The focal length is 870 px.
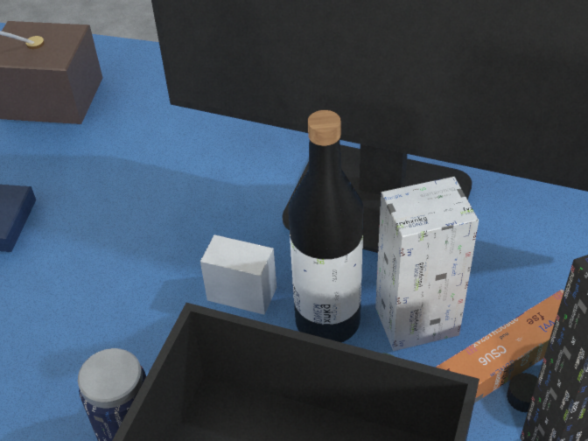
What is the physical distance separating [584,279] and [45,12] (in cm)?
226.7

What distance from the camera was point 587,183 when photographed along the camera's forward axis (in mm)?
993

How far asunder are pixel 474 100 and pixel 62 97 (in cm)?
59.6

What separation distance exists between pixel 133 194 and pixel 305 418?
0.415 metres

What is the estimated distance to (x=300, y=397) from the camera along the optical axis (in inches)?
36.69

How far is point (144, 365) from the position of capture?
0.982 metres

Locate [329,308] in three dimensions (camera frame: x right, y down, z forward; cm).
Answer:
(3.8, 9.5, 94.1)

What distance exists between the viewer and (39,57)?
1.222m

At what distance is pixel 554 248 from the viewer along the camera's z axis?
1.076 metres

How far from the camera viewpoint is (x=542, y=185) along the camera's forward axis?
1.152 metres

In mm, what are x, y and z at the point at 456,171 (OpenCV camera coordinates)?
(216, -66, 1162)

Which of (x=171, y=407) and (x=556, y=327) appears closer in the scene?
(x=556, y=327)

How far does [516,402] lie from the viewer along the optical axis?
0.917 m

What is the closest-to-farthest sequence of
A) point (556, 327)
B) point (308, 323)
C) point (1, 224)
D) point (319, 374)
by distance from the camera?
point (556, 327) → point (319, 374) → point (308, 323) → point (1, 224)

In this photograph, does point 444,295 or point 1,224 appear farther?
point 1,224

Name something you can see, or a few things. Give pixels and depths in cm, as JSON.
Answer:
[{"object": "jar", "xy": [109, 388], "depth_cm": 83.7}, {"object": "box", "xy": [239, 274], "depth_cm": 98.2}, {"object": "cap", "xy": [521, 391], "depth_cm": 91.7}]

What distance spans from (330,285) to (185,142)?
41.8 cm

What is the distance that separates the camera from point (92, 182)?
118.9 cm
